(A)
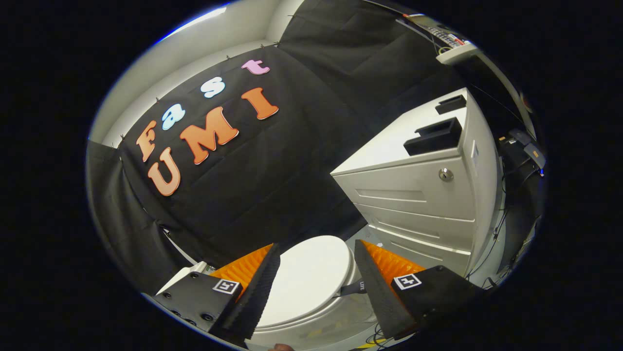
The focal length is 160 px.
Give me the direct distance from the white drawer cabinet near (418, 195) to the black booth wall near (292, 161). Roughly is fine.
Close to 36 inches.
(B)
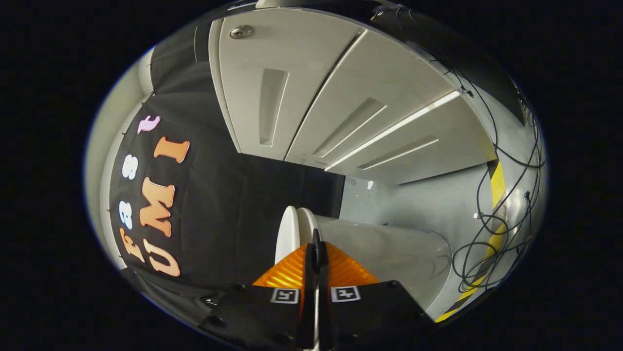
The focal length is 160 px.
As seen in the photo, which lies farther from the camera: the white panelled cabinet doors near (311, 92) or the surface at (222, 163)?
It's the surface at (222, 163).
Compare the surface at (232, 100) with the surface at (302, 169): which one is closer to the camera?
The surface at (232, 100).
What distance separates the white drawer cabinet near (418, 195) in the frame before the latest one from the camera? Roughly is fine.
Roughly 8 inches.
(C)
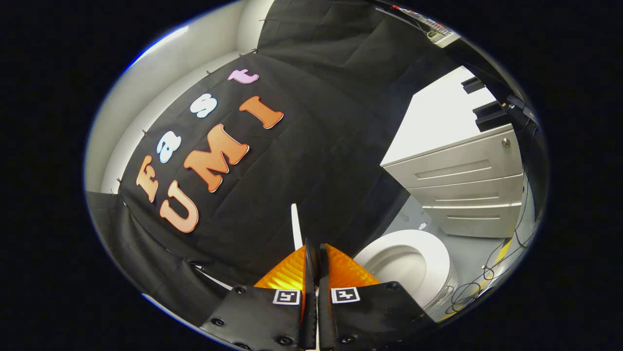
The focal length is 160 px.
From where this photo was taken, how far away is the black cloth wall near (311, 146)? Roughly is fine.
The camera is 39 inches from the black cloth wall near (311, 146).
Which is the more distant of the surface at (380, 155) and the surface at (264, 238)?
The farther one is the surface at (380, 155).
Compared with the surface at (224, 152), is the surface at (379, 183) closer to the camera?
No
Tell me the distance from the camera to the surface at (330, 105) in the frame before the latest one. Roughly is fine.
Looks like 6 inches.
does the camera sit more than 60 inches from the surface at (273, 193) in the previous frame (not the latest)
No
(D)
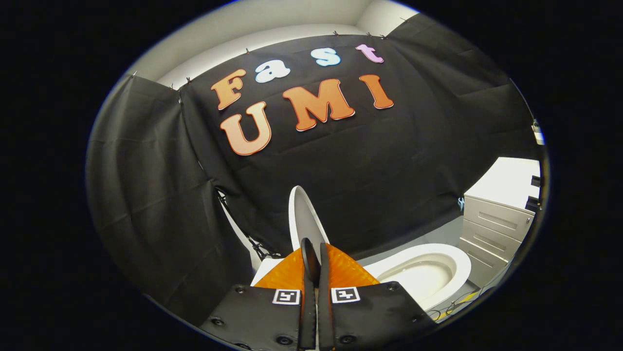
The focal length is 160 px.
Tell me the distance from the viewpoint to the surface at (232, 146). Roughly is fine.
35 inches.
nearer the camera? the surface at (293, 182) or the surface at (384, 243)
The surface at (293, 182), I think.
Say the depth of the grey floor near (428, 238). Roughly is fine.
I'd estimate 40 inches.
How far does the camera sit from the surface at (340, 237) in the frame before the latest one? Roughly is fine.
It's 40 inches away.
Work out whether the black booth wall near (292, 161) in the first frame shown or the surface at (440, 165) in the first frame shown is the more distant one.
The black booth wall near (292, 161) in the first frame shown is farther.
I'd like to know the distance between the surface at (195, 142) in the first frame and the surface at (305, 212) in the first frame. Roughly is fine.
It's about 38 inches.
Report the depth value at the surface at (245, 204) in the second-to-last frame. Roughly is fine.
Estimated at 34 inches.
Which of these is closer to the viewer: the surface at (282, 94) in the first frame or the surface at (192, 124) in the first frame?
The surface at (192, 124) in the first frame is closer to the camera.
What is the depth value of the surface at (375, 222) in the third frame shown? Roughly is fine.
About 43 inches.
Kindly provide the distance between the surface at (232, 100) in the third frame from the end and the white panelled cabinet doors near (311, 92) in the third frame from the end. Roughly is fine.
Approximately 4 inches.
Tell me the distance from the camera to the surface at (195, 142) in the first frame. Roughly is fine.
The surface at (195, 142) in the first frame sits about 32 inches away.
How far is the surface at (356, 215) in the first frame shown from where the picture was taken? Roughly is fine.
Roughly 48 inches.
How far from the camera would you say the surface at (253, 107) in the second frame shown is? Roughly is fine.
It's 6 inches away.
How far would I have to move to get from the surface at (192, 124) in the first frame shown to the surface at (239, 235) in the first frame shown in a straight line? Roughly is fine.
38 inches
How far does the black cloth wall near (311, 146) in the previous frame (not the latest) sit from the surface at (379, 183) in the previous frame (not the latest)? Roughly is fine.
About 22 inches, straight-line.
